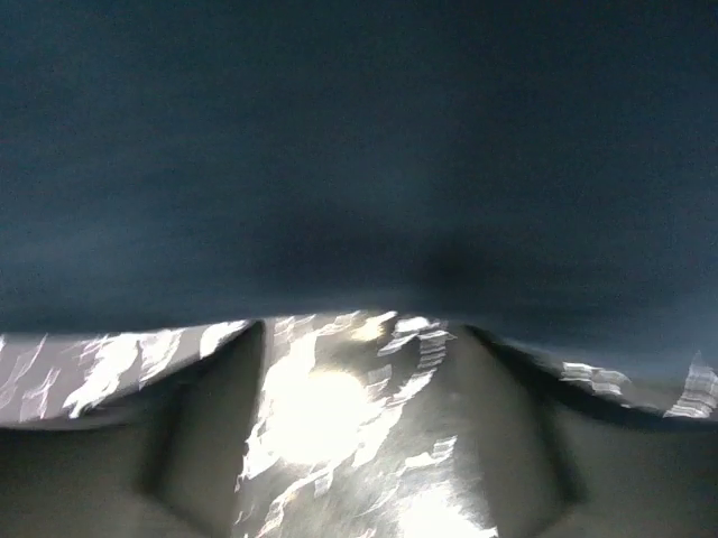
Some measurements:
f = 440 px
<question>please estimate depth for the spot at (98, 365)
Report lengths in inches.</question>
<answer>13 inches.</answer>
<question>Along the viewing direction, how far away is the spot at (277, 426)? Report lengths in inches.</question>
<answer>12 inches.</answer>
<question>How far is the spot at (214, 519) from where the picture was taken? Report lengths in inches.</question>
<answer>4 inches.</answer>
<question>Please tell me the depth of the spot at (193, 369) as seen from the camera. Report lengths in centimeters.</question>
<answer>10 centimeters.</answer>
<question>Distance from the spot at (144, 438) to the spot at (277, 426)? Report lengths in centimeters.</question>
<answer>24 centimeters.</answer>
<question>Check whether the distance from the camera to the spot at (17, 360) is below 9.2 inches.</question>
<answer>No.</answer>
